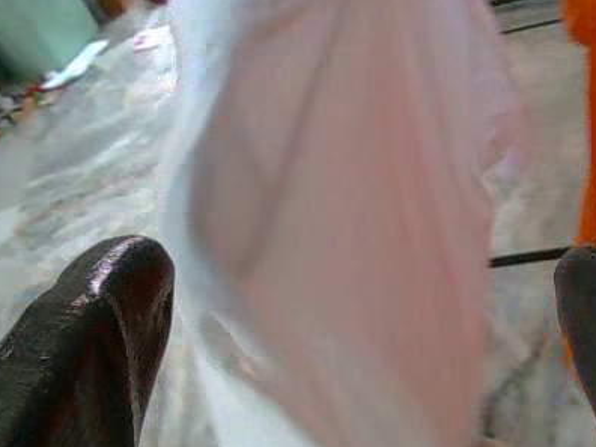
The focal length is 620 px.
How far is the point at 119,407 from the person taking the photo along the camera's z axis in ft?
0.261

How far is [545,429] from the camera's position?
2.603ft

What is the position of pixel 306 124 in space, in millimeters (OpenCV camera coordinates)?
(3, -38, 236)

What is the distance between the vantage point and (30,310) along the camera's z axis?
0.077m

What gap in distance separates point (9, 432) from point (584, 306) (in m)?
0.077

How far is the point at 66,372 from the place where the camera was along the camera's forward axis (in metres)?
0.067

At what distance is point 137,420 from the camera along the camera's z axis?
88 millimetres

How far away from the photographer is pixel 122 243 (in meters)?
0.097

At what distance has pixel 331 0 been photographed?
0.263 metres

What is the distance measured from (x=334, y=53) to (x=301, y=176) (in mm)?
66

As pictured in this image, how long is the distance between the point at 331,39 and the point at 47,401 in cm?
22.3

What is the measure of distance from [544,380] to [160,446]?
1.963 feet

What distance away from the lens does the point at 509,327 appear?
0.904 meters

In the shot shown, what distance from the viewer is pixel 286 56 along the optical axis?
0.234 meters

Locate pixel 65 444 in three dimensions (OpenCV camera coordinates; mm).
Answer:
(-24, 23, 65)

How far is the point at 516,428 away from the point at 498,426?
0.078ft

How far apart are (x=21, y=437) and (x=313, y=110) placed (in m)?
0.196

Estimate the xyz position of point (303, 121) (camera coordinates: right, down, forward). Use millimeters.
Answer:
(2, -39, 234)
